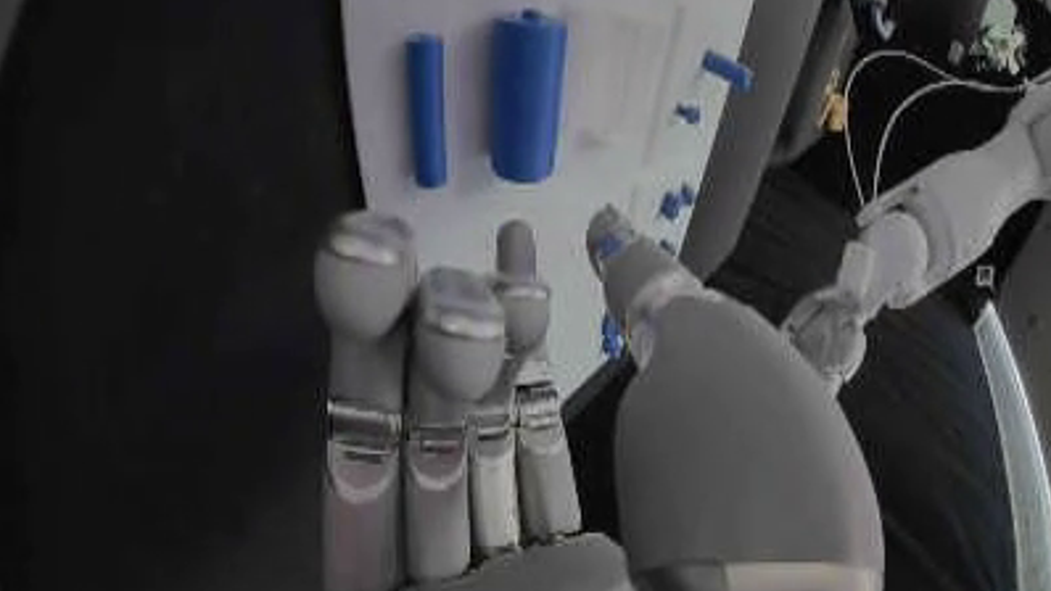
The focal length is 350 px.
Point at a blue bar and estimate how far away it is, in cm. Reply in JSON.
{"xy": [423, 51], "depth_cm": 10.2}
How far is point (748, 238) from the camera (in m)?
1.674
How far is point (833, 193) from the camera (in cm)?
239.0
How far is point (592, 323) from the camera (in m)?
0.362
